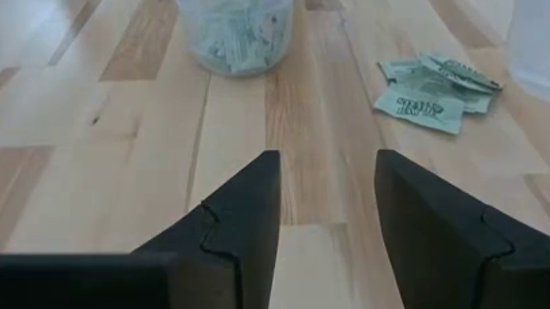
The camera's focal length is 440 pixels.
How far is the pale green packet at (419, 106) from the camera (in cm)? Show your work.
Physical span ≈ 5.9 cm
Edge pixels: (381, 96), (461, 118)
Apparent span = √((461 − 381)² + (118 − 96)²) = 83 px
Depth = focal length × physical span ÷ apparent span = 440 × 5.9 ÷ 83 = 31.3 cm
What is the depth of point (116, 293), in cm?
3.6
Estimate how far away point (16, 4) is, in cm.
47.6
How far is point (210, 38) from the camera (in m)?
0.33
